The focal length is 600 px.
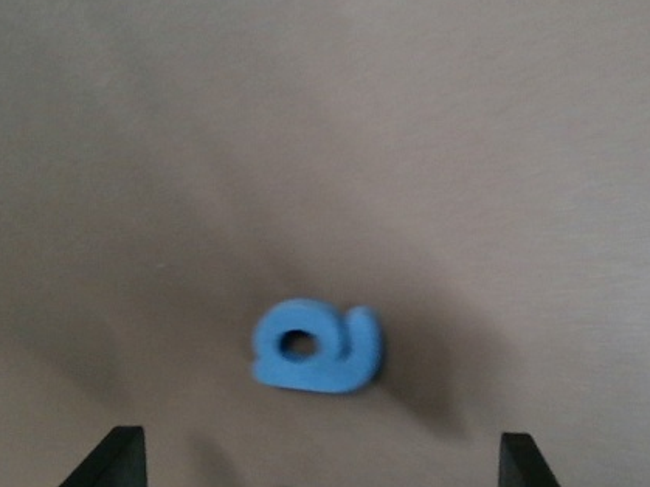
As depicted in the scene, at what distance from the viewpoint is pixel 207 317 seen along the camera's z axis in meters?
0.171

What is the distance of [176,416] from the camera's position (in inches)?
6.98

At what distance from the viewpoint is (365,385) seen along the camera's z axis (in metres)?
0.168

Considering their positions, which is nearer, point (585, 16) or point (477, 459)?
point (585, 16)

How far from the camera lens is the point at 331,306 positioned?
0.165m

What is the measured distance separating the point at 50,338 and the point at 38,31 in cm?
8.5

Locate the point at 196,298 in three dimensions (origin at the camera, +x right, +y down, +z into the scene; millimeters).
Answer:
(-36, 15, 170)

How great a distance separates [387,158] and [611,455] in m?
0.103

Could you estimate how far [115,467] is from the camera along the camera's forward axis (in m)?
0.136

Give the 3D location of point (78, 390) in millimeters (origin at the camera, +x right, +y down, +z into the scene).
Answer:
(-72, 43, 180)

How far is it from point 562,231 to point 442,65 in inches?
2.09

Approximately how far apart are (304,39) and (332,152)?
0.030 m

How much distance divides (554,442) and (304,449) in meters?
0.070

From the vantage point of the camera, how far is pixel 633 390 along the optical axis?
0.158 meters

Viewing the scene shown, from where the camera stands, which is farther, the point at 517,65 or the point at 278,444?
the point at 278,444

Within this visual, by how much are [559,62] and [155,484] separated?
163mm

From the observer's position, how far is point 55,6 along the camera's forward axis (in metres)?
0.162

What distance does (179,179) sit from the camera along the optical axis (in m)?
0.165

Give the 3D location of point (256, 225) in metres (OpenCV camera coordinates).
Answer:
(-0.018, -0.005, 0.164)

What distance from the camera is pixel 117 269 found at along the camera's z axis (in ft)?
0.564

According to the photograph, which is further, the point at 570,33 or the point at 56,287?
the point at 56,287
